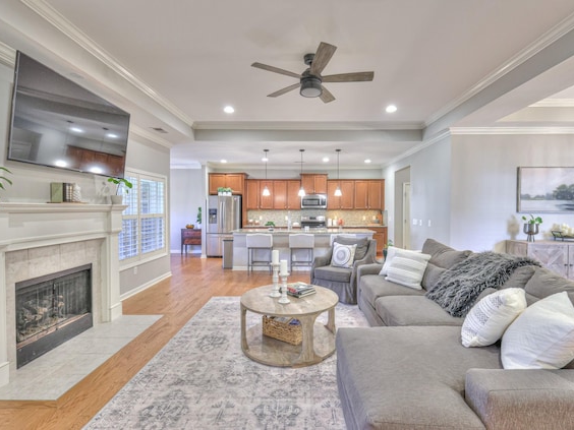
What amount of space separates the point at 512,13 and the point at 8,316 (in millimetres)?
4603

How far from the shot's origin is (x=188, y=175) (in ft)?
29.0

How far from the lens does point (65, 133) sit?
9.35ft

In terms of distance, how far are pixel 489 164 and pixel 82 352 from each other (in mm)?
5827

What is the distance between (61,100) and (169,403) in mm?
2741

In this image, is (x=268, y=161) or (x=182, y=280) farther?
(x=268, y=161)

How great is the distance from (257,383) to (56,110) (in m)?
2.94

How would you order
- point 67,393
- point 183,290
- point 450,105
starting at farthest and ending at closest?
point 183,290
point 450,105
point 67,393

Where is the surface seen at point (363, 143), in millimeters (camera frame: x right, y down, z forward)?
(1531, -1408, 5645)

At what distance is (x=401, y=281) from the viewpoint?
3157 mm

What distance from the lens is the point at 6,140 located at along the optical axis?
7.90 ft

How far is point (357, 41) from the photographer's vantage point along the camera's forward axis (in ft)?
8.45

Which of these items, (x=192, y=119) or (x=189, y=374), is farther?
(x=192, y=119)

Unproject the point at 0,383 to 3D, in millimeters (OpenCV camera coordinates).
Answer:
(-2162, 1280, 2284)

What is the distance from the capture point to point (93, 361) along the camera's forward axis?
104 inches

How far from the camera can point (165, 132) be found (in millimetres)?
4776

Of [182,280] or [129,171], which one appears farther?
[182,280]

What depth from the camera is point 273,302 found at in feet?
8.66

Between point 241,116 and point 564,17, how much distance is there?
12.6ft

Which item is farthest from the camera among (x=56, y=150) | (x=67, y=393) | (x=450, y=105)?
(x=450, y=105)

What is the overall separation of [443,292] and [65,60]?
3.88 metres

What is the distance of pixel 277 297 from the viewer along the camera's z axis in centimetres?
275

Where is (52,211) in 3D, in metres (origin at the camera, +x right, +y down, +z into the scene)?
(-2.18, -0.03, 2.79)
